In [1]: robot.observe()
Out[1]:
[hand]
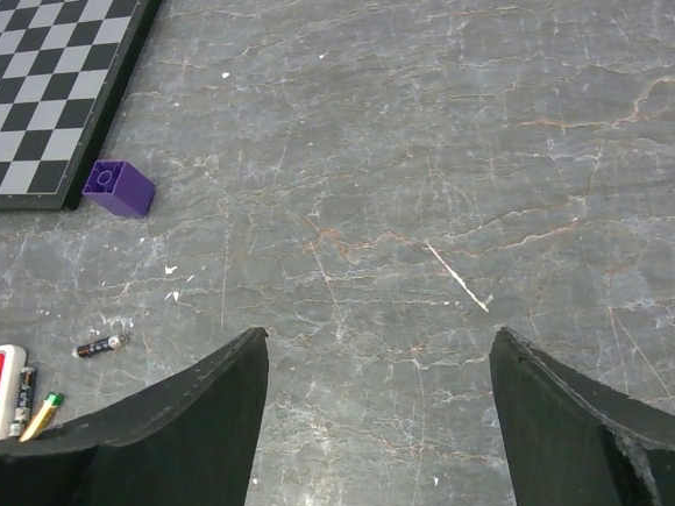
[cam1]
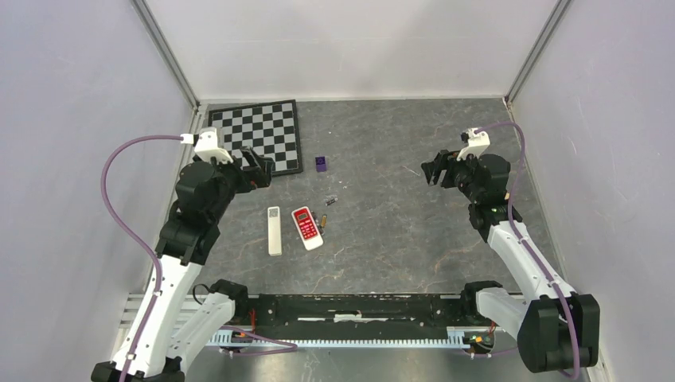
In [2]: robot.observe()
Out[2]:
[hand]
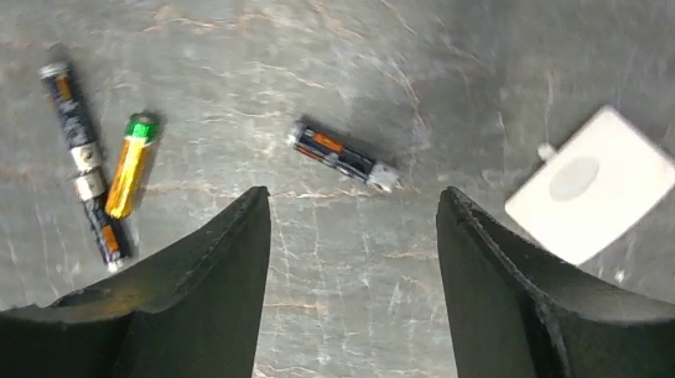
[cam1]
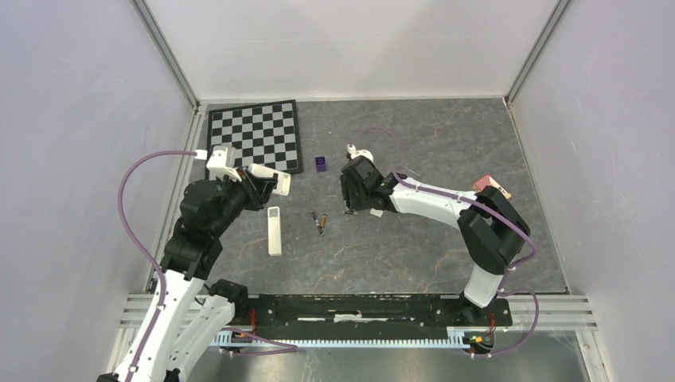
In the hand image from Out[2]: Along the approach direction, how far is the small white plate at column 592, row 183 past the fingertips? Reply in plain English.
Something like 20 mm.

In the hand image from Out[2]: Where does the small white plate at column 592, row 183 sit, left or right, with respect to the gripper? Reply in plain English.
Hmm, right.

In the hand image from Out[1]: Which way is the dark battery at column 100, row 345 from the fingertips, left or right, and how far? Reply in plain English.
It comes to 216 mm to the left.

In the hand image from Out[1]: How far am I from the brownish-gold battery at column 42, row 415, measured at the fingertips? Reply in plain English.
Around 352 mm, I'd say.

